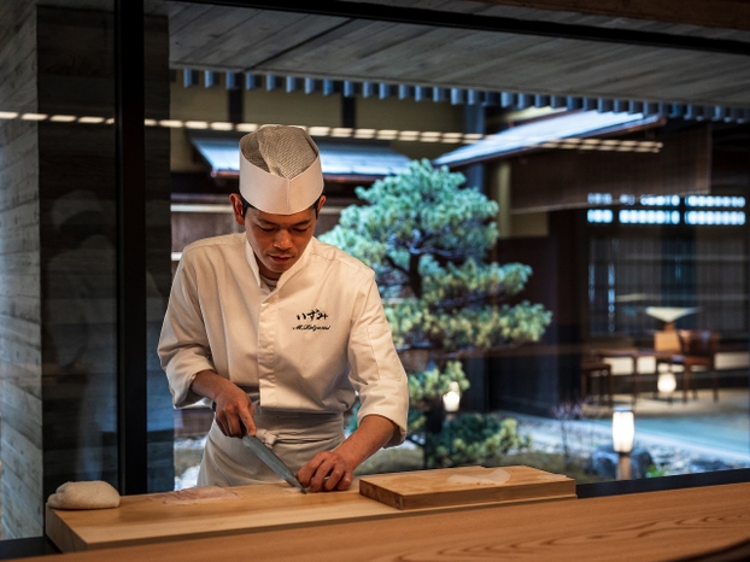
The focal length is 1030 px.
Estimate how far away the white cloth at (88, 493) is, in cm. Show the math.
Opposite edges: (47, 500), (120, 496)
Real span ≈ 10.7 cm
Span in pixels = √((120 - 47)² + (500 - 496)²) = 73 px
Distance from the camera = focal length · real span / span in pixels = 1030 · 10.7 / 73 = 151.0 cm
